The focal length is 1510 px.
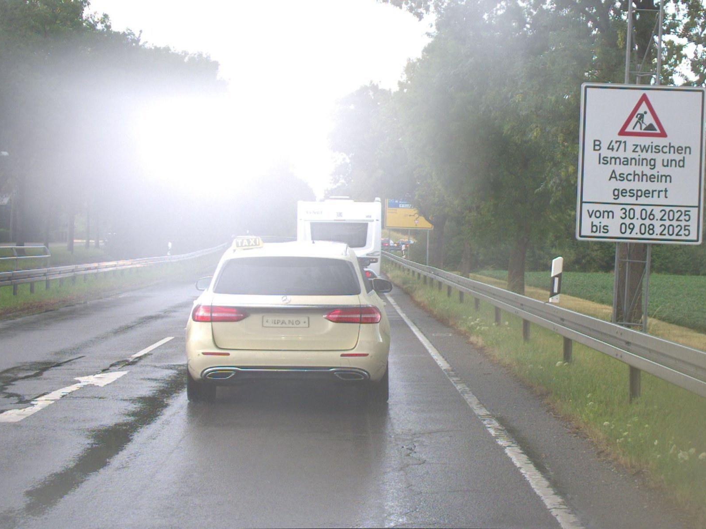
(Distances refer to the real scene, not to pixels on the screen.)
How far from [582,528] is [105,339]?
50.8ft

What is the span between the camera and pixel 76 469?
10.0 meters

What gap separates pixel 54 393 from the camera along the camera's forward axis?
14792 millimetres

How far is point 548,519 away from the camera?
8.30m

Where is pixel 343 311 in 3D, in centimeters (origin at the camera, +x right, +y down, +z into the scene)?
(-8, 40, 1280)

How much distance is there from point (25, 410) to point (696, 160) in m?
13.7

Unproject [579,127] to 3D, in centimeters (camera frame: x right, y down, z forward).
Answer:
(395, -237, 2637)

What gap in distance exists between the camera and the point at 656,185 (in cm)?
2400

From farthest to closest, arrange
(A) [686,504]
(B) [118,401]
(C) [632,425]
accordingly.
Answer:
(B) [118,401] → (C) [632,425] → (A) [686,504]

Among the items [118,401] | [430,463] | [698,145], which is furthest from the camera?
[698,145]

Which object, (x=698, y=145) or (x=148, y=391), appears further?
(x=698, y=145)

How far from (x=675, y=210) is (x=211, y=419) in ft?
42.6

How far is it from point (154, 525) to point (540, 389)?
7.73 m

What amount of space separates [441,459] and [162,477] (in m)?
2.07

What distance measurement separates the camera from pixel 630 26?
29.2 meters

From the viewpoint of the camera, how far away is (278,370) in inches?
499

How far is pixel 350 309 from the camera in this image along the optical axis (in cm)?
1282

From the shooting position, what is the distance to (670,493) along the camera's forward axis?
9.06 m

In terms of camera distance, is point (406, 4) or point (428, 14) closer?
point (406, 4)

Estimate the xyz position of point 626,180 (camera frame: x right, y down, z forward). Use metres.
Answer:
(4.35, -1.33, 24.02)

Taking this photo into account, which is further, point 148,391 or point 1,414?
point 148,391

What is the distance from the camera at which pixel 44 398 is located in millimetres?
14518

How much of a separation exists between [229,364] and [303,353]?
2.08 feet
